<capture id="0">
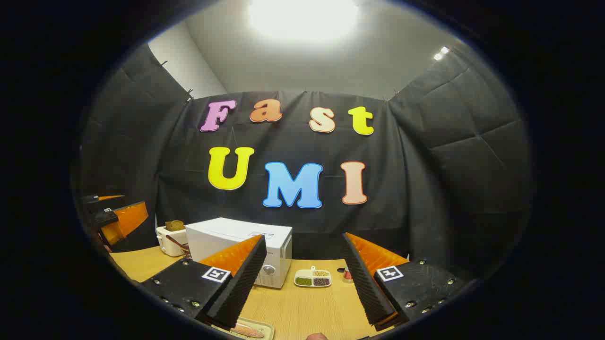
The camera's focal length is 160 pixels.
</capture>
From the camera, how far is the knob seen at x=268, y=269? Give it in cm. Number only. 39.4
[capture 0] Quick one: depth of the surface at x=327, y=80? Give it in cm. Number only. 205.5
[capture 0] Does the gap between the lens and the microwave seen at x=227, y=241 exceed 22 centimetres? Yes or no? Yes.
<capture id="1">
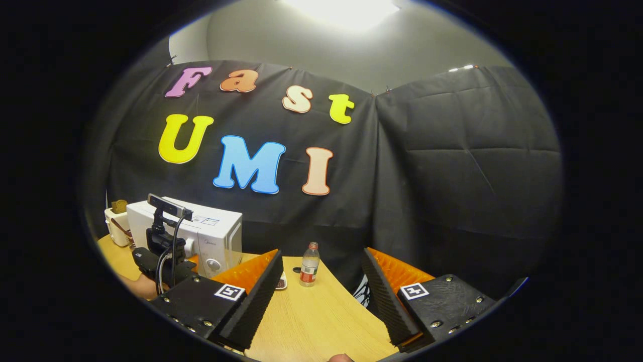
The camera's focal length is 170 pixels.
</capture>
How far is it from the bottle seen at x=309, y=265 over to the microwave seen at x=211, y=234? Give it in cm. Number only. 33.6
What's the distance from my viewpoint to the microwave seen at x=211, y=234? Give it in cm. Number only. 33.4
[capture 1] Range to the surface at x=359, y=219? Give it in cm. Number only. 92.4
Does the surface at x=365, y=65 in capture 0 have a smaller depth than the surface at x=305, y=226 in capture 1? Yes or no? No.
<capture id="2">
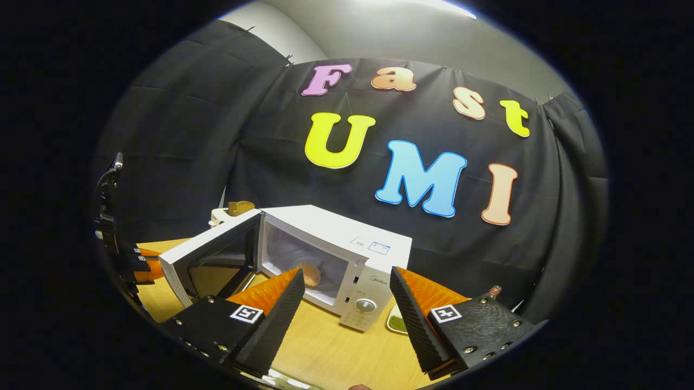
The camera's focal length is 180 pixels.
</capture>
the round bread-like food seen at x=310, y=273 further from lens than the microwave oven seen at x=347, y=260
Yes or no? Yes.
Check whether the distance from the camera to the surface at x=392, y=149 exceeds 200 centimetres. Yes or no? No.
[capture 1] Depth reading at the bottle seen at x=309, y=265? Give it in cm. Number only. 48.8
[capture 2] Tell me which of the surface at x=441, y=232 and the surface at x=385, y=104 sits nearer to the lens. surface at x=441, y=232
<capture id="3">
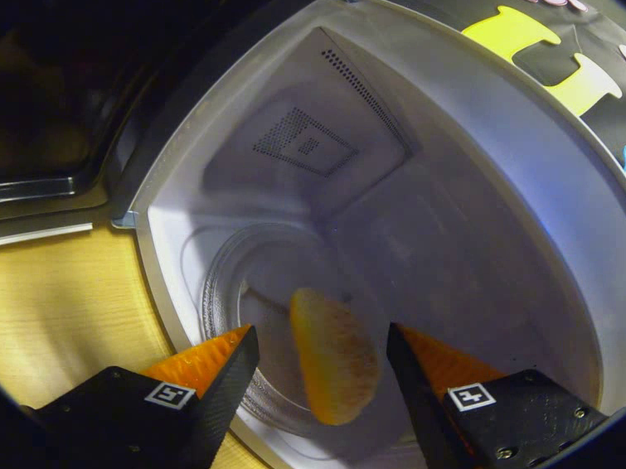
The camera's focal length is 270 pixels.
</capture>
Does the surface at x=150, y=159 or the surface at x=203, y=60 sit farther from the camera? surface at x=150, y=159
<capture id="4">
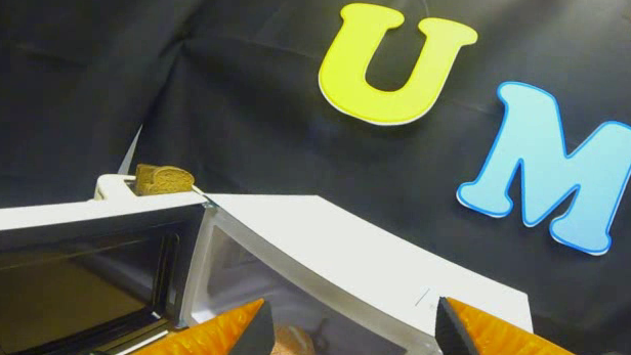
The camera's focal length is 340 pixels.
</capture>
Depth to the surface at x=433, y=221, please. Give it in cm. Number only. 60.9
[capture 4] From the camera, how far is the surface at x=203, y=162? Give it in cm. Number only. 87.0
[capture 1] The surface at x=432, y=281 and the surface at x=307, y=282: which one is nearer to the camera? surface at x=432, y=281
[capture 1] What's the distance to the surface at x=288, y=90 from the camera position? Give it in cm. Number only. 84.1
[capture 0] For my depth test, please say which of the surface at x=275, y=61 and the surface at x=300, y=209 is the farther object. surface at x=275, y=61
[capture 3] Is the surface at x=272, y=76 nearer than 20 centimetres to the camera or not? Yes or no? Yes.
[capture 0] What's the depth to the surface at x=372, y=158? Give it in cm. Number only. 91.0
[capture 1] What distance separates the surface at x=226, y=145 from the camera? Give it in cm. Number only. 70.7
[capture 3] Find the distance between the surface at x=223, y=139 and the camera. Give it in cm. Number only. 15.4
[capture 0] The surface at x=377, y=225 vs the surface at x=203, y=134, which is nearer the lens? surface at x=377, y=225
